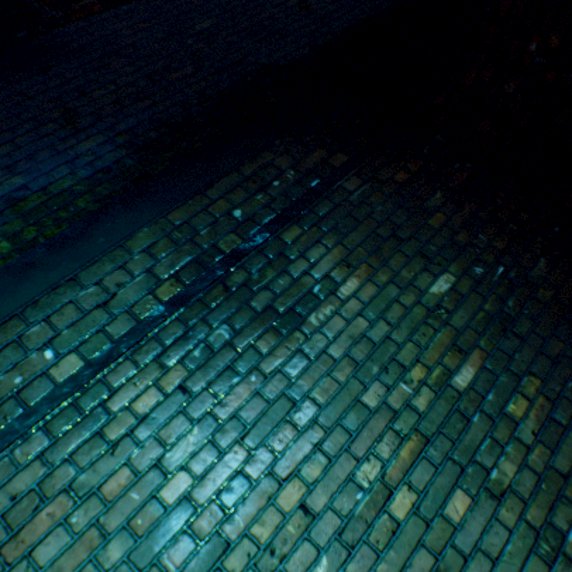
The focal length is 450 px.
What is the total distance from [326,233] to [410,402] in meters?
1.06

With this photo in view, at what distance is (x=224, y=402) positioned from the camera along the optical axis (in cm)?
212

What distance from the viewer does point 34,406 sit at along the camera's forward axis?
83.0 inches

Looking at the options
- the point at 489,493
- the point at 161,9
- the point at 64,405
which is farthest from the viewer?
the point at 161,9

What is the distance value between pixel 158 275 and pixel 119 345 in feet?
1.37

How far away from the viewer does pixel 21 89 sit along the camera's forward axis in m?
3.19

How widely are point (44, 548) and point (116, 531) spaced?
9.8 inches

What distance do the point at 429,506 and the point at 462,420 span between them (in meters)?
0.41

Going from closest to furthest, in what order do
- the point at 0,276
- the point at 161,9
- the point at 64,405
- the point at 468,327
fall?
the point at 64,405, the point at 468,327, the point at 0,276, the point at 161,9

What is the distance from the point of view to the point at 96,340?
89.9 inches

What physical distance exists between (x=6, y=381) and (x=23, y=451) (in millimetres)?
341

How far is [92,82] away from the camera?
3.26 m

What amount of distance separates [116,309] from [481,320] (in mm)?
1876

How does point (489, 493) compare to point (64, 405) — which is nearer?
point (489, 493)

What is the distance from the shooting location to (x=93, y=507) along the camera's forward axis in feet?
6.30

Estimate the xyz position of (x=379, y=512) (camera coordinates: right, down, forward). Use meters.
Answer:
(0.40, 0.94, 1.87)

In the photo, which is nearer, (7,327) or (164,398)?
(164,398)

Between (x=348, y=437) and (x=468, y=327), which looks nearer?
(x=348, y=437)

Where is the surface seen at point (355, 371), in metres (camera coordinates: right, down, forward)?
(0.35, 0.41, 2.18)

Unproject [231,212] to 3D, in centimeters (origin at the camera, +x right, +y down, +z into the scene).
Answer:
(-30, -44, 269)

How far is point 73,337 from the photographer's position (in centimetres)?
229

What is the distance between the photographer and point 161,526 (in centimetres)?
188

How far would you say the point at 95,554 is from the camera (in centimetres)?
184
